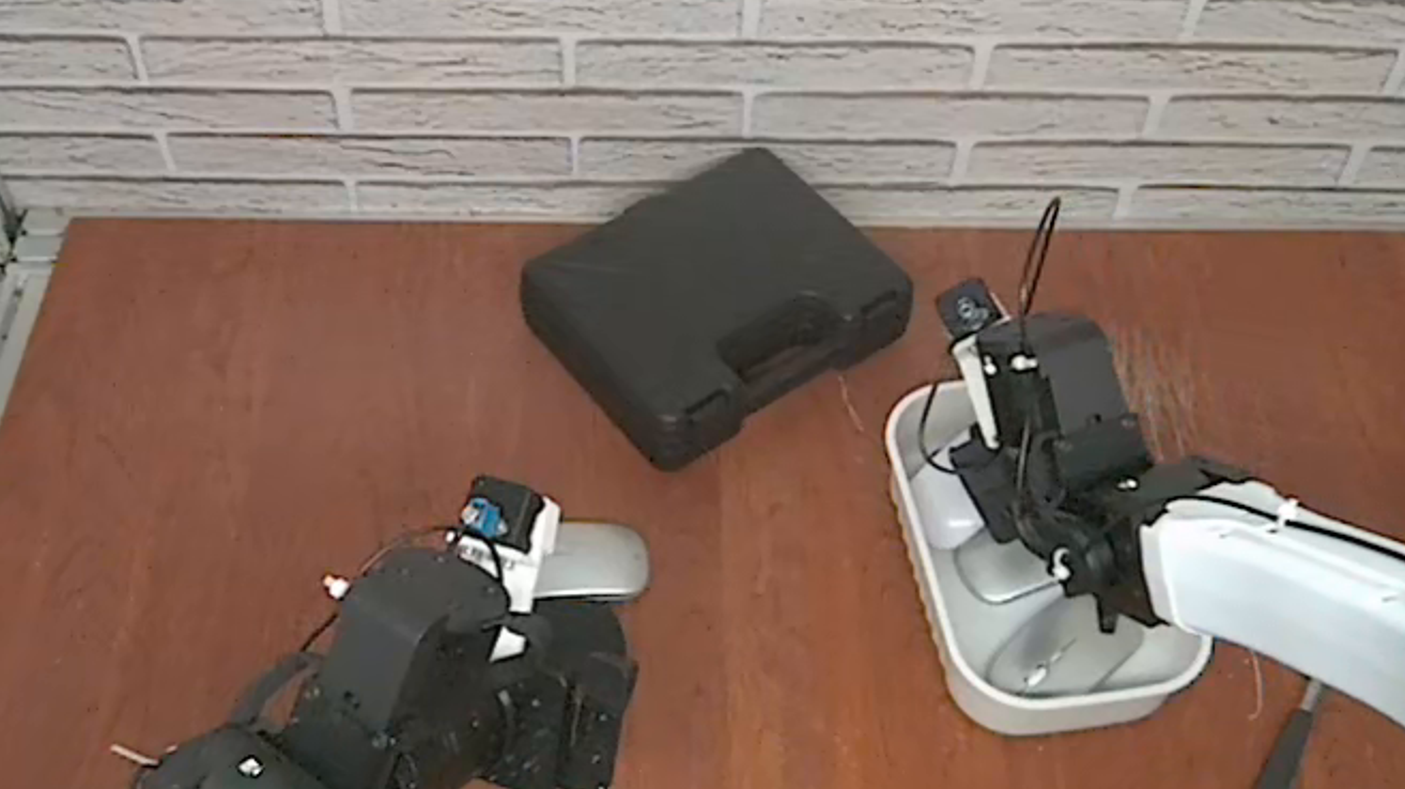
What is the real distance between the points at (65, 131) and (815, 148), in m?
0.586
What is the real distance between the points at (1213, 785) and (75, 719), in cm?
70.0
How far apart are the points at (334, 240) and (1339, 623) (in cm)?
84.7
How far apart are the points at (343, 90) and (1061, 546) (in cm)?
68.3
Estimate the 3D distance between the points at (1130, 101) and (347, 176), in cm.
61.2
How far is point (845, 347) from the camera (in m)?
1.115
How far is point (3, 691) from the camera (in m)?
0.977
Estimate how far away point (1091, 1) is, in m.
1.113
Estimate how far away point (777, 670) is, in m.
0.990
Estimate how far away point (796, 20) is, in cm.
112.6
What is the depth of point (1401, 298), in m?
1.199
